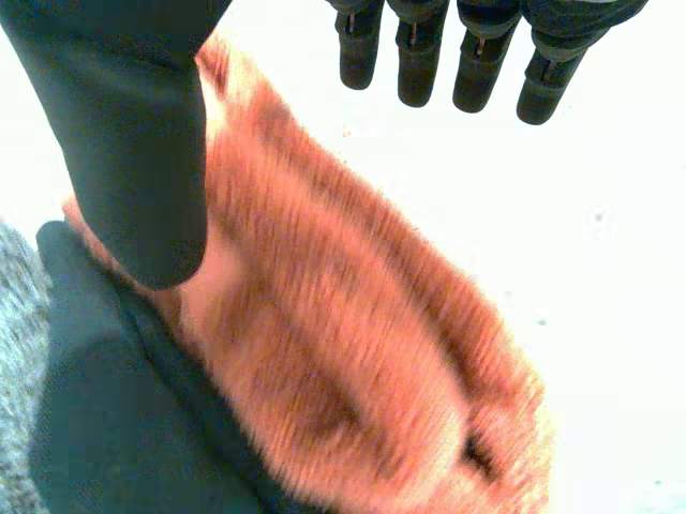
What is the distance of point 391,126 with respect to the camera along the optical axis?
0.54 metres

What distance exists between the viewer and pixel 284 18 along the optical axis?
0.56 m

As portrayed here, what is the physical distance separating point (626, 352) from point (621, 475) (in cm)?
14.7

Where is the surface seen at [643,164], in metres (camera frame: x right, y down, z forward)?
(0.357, -0.105, 0.491)

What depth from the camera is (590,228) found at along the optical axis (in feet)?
1.64

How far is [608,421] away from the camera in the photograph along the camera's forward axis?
1.635 feet

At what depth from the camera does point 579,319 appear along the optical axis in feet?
1.65

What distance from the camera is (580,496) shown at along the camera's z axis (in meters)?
0.50

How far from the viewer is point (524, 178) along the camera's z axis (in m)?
0.51

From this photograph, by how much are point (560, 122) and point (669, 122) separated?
0.392ft

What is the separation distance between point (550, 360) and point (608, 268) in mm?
129

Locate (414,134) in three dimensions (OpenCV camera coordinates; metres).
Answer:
(0.095, -0.151, 0.533)

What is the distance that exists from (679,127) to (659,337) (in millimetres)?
245

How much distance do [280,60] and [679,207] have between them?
0.52 metres

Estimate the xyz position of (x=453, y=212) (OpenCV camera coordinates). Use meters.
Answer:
(0.143, -0.051, 0.526)

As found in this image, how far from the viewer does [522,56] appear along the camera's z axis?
510 mm

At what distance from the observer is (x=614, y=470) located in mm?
498

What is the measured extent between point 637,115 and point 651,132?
2.6 cm
